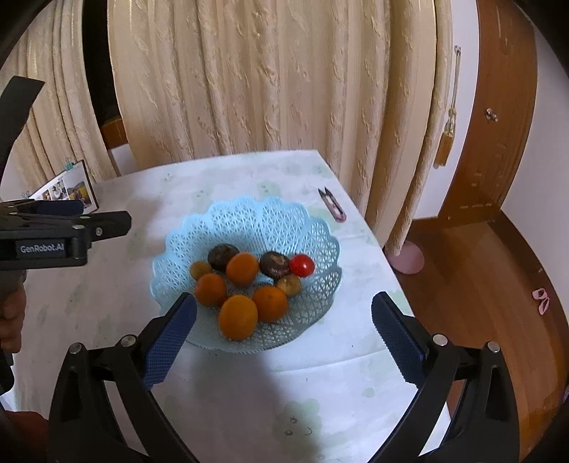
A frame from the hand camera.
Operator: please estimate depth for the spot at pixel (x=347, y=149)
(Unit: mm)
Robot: 762 millimetres
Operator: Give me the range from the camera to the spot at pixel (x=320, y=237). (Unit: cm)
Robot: 26.2 centimetres
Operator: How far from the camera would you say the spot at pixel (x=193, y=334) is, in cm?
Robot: 17.2 centimetres
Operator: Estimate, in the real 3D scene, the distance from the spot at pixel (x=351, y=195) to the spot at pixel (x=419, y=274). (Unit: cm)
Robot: 67.2 centimetres
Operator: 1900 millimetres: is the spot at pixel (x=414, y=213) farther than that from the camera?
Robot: No
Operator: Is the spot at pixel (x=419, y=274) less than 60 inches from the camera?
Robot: Yes
